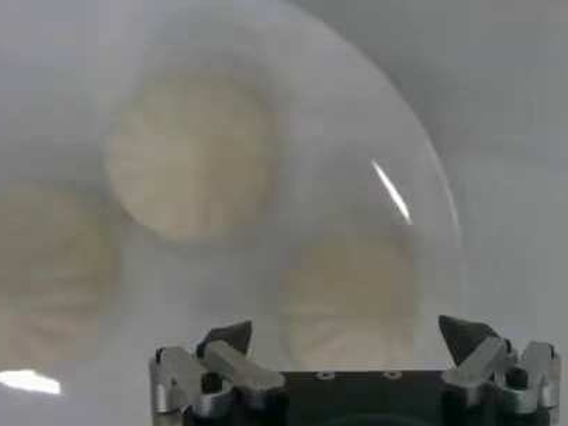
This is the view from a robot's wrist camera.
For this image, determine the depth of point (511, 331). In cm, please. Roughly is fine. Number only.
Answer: 30
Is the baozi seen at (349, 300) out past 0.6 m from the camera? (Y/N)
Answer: N.
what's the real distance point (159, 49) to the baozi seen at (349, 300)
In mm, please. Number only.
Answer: 164
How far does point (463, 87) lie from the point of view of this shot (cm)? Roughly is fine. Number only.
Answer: 29
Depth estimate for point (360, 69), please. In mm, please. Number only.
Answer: 248
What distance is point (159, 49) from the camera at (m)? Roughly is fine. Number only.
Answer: 0.23
